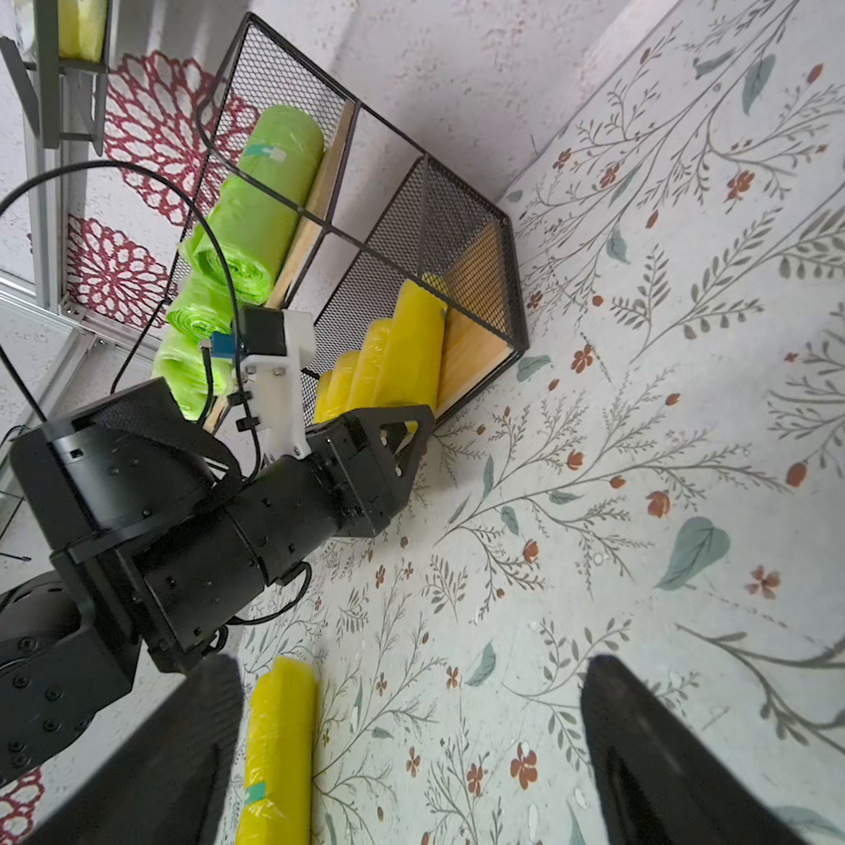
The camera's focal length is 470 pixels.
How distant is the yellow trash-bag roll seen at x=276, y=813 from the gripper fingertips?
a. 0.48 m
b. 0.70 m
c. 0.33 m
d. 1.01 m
c
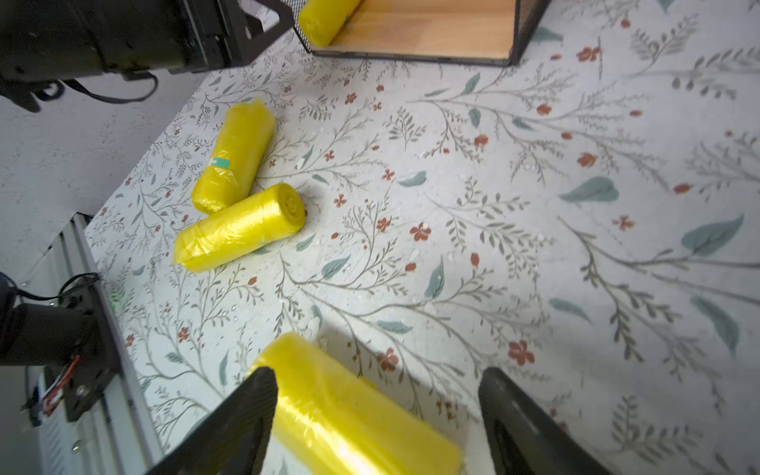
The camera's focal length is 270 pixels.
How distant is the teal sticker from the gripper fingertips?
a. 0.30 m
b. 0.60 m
a
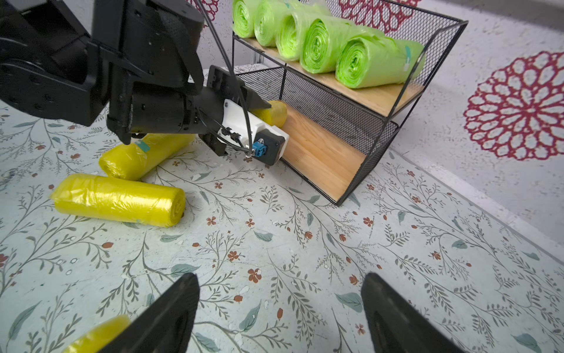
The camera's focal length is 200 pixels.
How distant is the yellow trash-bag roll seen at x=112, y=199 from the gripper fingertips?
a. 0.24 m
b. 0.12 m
a
